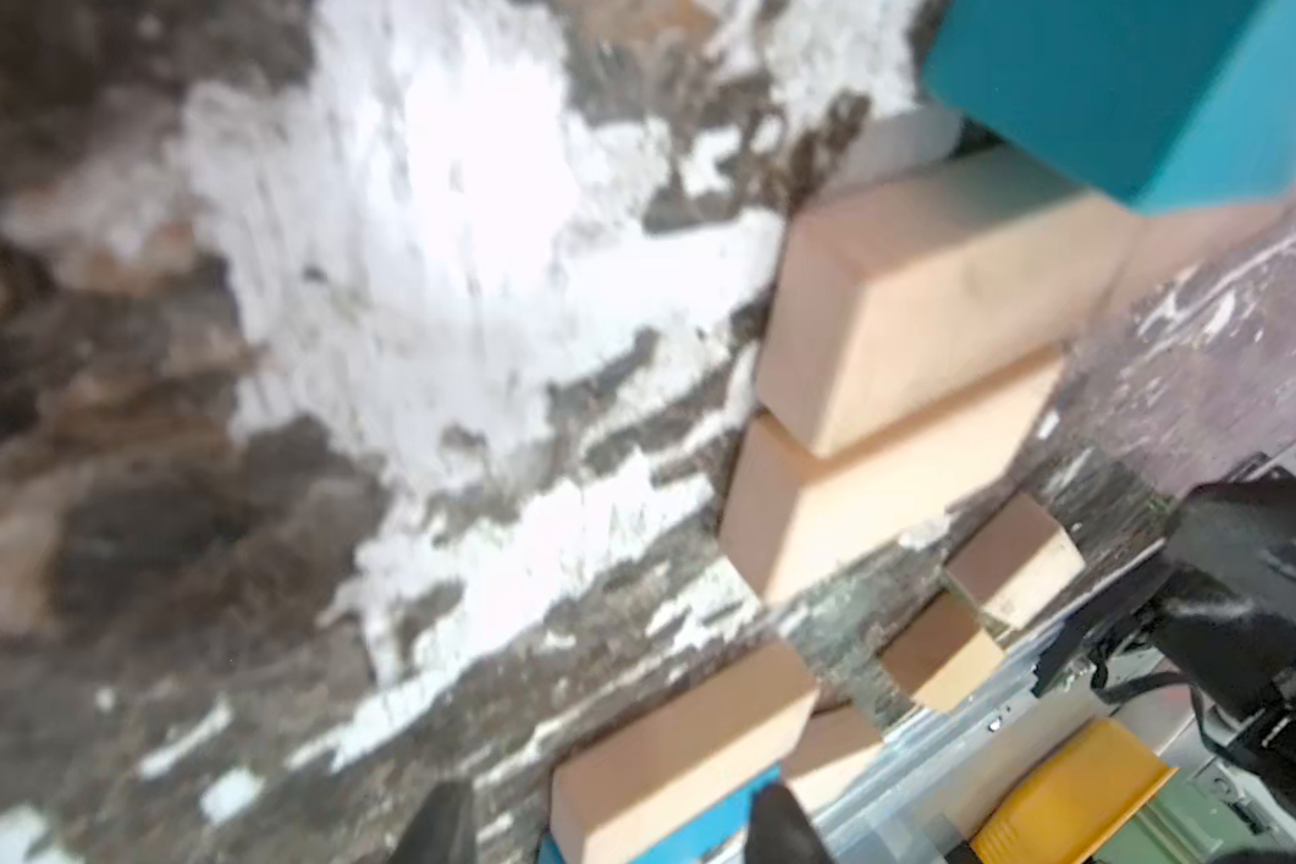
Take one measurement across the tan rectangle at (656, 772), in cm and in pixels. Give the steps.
Real size ~ 6.3 cm
Opposite edges: (553, 840), (809, 672)
Size in pixels = sqrt((809 - 553)**2 + (840 - 672)**2) = 306 px
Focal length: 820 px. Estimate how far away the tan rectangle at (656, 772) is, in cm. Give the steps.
Distance = focal length * real size / size in pixels = 820 * 6.3 / 306 = 16.9 cm
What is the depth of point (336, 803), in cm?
12.6
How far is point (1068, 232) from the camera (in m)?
0.110
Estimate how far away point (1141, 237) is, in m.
0.124
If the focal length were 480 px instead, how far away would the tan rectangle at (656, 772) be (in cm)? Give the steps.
Distance = focal length * real size / size in pixels = 480 * 6.3 / 306 = 9.9 cm
